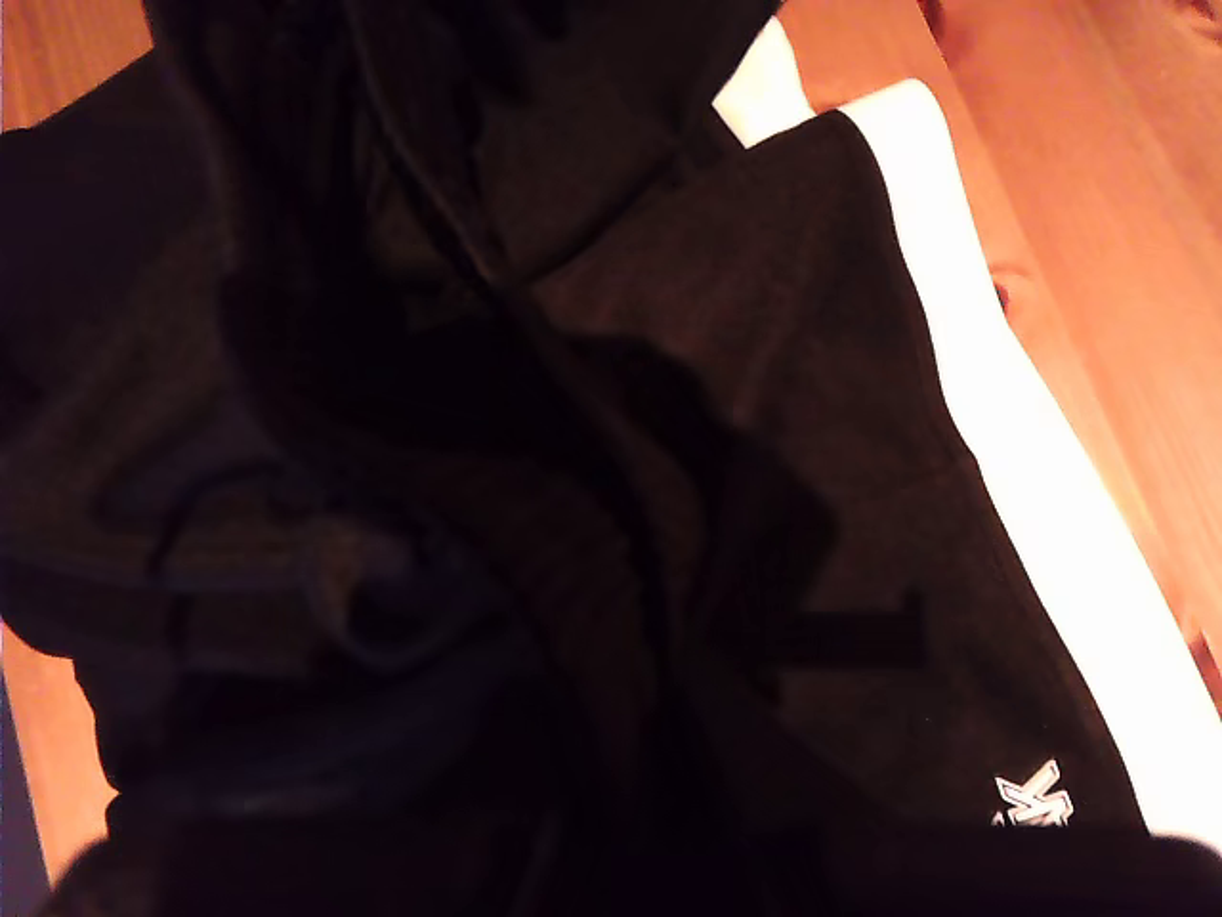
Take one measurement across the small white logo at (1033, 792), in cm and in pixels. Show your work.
True size ≈ 1.8 cm
Opposite edges: (999, 792), (1066, 792)
Size in pixels = 1066 - 999 = 67 px
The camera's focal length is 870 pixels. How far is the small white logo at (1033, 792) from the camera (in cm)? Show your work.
Distance = focal length * true size / size in pixels = 870 * 1.8 / 67 = 23.4 cm
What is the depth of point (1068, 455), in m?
0.265
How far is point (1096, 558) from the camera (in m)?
0.259
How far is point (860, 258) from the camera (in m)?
0.263
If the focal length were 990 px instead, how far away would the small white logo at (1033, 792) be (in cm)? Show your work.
Distance = focal length * true size / size in pixels = 990 * 1.8 / 67 = 26.6 cm
